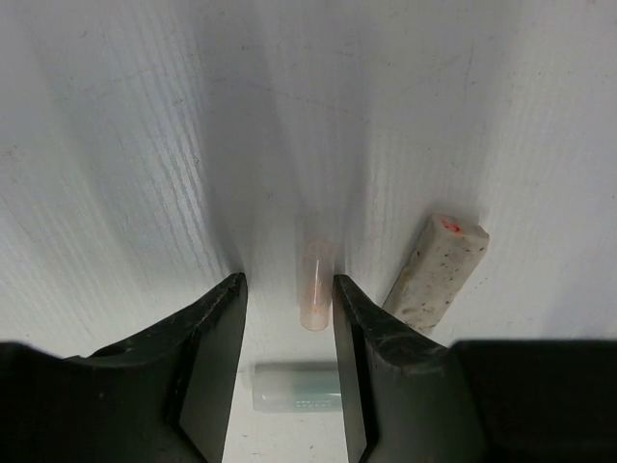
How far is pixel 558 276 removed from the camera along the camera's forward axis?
0.156 meters

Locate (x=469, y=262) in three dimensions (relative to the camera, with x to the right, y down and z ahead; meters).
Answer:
(0.060, 0.010, 0.134)

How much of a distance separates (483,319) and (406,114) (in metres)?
0.107

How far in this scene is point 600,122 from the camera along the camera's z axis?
0.118 metres

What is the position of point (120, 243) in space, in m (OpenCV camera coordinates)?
(-0.066, 0.003, 0.138)

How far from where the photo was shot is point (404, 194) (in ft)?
0.427

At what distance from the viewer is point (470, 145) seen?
0.395 ft

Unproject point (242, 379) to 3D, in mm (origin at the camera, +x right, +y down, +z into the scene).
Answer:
(-30, 73, 190)

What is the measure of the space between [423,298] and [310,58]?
0.094m

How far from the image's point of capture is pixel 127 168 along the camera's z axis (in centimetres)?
12.1

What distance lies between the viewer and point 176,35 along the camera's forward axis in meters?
0.099

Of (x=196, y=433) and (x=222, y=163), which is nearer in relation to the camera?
(x=196, y=433)

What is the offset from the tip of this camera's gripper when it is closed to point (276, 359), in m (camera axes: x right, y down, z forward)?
(-0.007, 0.043, 0.031)

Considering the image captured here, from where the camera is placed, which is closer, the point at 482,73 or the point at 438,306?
the point at 482,73

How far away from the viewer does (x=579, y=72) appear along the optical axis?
109 millimetres

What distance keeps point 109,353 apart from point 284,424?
0.173 m

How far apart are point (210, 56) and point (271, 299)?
0.309 ft

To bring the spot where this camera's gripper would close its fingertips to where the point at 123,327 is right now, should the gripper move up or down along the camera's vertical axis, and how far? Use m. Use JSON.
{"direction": "down", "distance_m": 0.024}

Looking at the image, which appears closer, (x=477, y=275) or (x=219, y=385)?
(x=219, y=385)

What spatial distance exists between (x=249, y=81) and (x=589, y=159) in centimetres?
11.4

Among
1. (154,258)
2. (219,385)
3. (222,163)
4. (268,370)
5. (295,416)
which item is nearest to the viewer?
(219,385)

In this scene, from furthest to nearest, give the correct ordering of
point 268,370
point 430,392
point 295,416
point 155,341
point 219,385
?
1. point 295,416
2. point 268,370
3. point 219,385
4. point 155,341
5. point 430,392

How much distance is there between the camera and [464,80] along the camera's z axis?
0.109 meters

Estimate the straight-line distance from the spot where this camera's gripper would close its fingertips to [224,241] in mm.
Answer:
29

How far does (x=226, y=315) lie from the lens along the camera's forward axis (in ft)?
0.356

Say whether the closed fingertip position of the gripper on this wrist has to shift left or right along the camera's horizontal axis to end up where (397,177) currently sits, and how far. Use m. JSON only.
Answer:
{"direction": "right", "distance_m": 0.038}

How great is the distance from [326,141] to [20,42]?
87 mm
